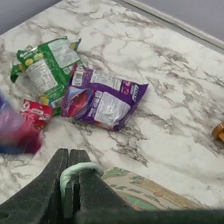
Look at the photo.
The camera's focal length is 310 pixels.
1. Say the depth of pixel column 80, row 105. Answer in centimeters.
57.4 cm
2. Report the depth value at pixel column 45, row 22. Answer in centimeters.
84.1 cm
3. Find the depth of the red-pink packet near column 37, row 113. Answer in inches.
23.5 in
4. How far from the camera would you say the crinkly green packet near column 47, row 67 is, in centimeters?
62.0 cm
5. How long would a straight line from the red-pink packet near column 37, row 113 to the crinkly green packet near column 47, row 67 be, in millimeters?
96 mm
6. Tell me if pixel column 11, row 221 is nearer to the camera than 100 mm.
yes
